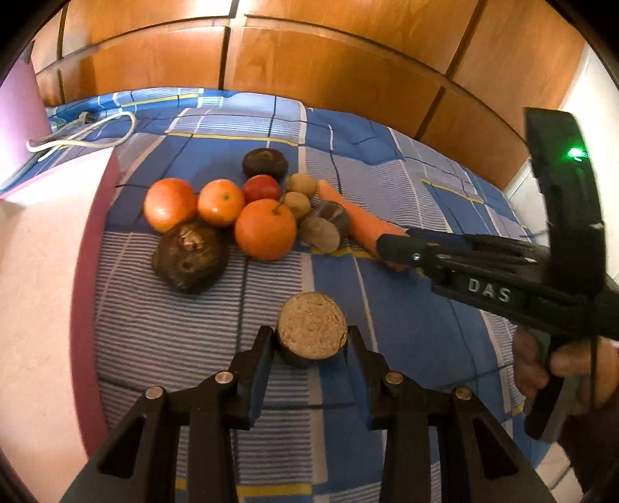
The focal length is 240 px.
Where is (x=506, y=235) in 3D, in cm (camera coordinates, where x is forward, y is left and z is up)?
(30.6, -35.1, 6.1)

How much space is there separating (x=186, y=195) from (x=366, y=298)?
0.463ft

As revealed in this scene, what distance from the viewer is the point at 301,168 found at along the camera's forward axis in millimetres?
233

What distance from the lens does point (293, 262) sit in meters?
0.165

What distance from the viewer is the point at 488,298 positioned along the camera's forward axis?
7.8 centimetres

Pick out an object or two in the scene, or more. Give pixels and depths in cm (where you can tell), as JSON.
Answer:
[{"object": "dark rough fruit", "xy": [190, 256], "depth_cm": 12.0}, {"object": "red fruit", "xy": [261, 189], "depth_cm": 17.4}, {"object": "pink tray", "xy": [35, 271]}, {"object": "carrot", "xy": [358, 221], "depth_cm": 18.1}]

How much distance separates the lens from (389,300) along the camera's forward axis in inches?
6.44

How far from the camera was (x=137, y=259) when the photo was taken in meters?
0.131

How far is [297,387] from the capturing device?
0.376 ft

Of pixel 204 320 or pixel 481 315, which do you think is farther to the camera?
pixel 481 315

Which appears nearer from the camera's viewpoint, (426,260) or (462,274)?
(462,274)

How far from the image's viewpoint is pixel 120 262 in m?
0.125

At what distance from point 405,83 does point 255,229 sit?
1.355ft

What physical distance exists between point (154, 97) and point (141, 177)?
0.255 meters

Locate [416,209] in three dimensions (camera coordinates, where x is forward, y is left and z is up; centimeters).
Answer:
(23.7, -12.0, 6.6)

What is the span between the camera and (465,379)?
136 millimetres

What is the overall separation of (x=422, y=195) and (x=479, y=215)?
0.153 meters

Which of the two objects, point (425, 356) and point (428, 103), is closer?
point (425, 356)
